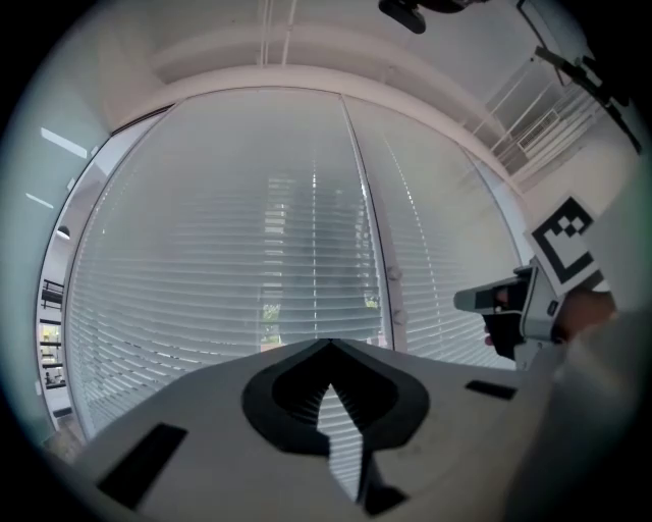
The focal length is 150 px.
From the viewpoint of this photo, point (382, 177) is 50.4 cm away.
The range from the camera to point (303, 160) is 46.1 cm.
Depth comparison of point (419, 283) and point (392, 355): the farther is point (419, 283).
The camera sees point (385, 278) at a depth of 35.9 cm.
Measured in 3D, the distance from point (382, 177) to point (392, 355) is 58.2 cm.
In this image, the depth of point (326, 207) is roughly 41.1 cm.
